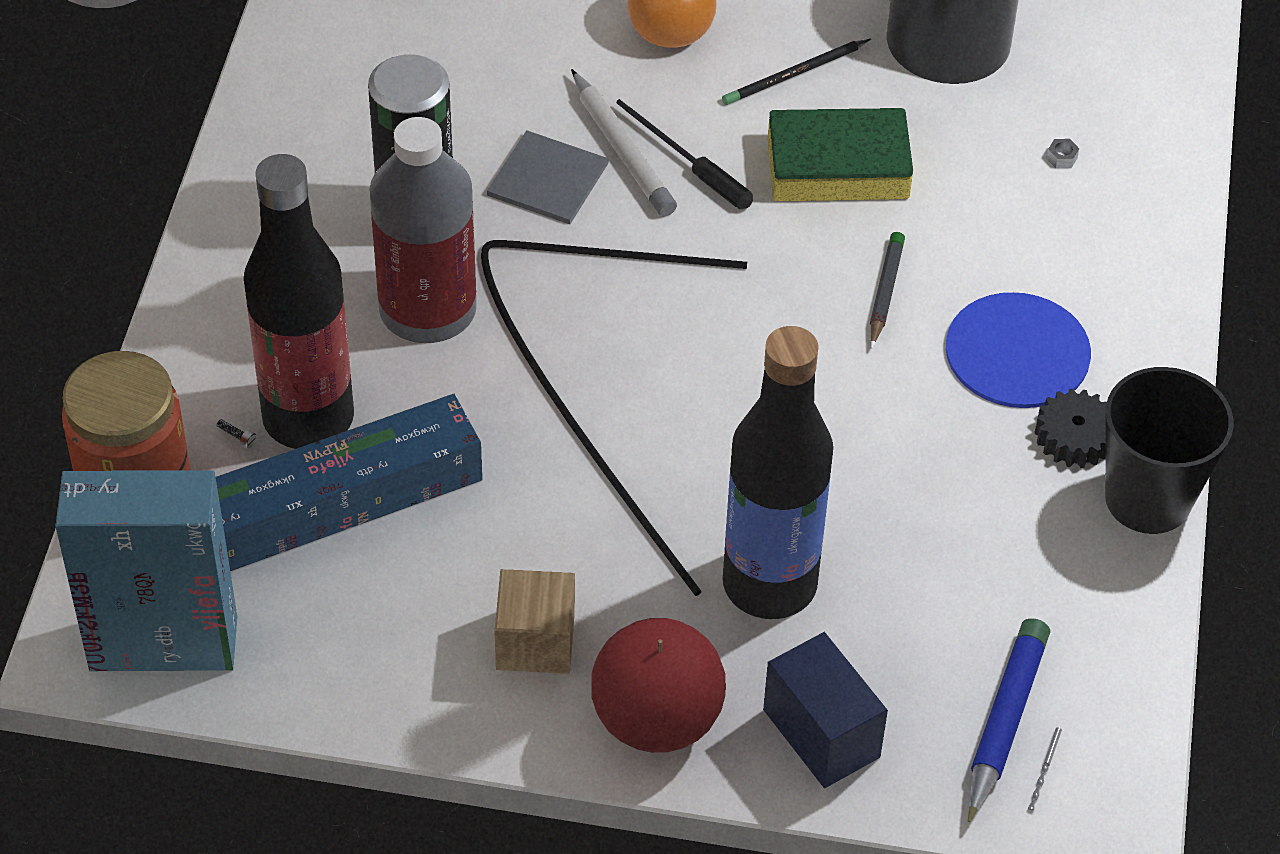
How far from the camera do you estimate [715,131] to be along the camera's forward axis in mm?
2099

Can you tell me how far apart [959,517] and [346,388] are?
0.401 metres

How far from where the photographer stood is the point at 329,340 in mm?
1846

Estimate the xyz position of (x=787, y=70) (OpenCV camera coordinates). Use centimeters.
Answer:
(10.6, -25.6, 212.8)

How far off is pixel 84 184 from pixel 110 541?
1.399 m

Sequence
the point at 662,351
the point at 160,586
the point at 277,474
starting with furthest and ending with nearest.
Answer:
the point at 662,351, the point at 277,474, the point at 160,586

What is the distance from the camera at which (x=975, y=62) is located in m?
2.119

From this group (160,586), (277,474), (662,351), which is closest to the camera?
(160,586)

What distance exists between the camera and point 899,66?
2.142 m

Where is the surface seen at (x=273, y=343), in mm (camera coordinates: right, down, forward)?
(-227, -52, 1838)

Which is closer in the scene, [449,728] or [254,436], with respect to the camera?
[449,728]

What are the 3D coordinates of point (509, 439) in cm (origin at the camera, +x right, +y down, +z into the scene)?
(-8.5, 0.8, 192.8)

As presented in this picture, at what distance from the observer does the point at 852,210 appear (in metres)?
2.056

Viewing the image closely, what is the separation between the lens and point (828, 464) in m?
1.746

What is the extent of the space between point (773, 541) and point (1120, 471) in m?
0.234

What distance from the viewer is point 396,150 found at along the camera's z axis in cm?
186.6

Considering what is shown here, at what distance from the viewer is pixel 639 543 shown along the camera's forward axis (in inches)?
73.96

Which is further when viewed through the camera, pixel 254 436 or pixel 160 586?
pixel 254 436

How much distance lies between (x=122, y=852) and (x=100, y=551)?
35.99 inches

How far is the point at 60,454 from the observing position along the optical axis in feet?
9.282

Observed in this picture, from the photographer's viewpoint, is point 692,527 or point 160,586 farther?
point 692,527

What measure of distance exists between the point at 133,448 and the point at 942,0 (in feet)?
2.166

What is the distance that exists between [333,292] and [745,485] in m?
0.285
